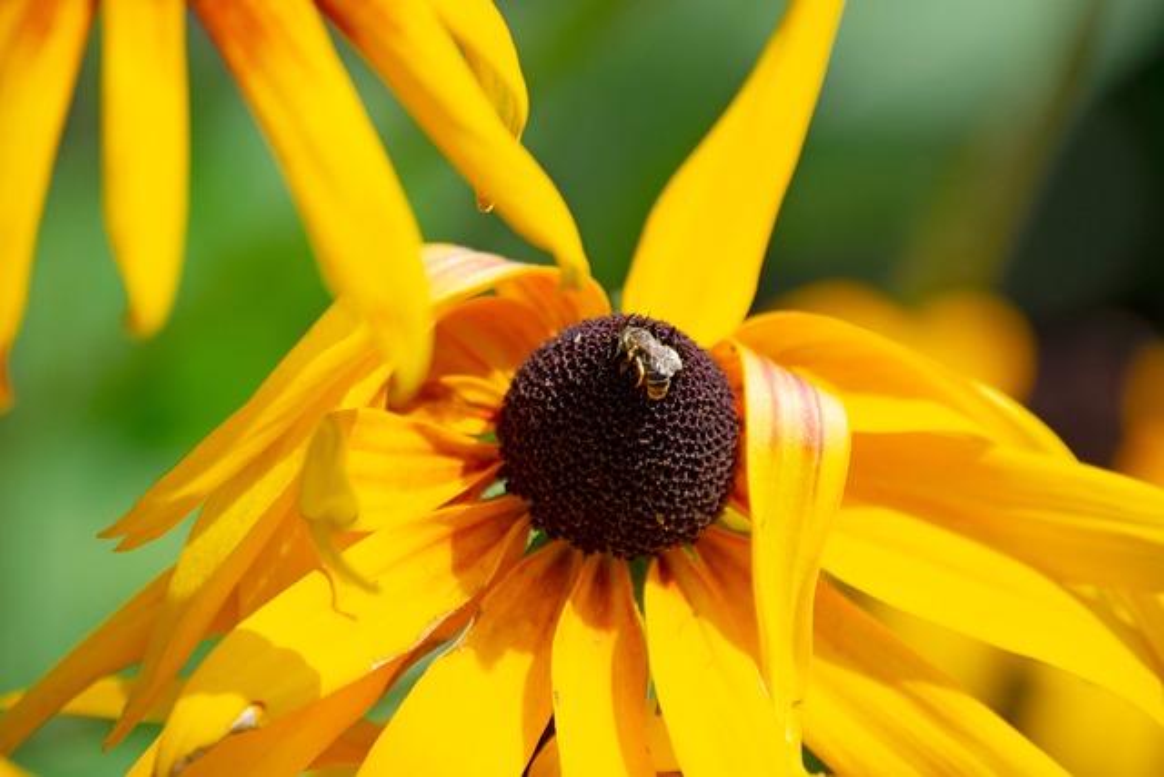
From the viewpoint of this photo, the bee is 9.3 in away.
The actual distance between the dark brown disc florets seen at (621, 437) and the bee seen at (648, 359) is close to 0.3 in.
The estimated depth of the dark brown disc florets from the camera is 9.5 in.
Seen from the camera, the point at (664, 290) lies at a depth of 10.1 in.
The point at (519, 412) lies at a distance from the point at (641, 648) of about 0.8 in.
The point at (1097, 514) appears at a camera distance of 9.4 in.
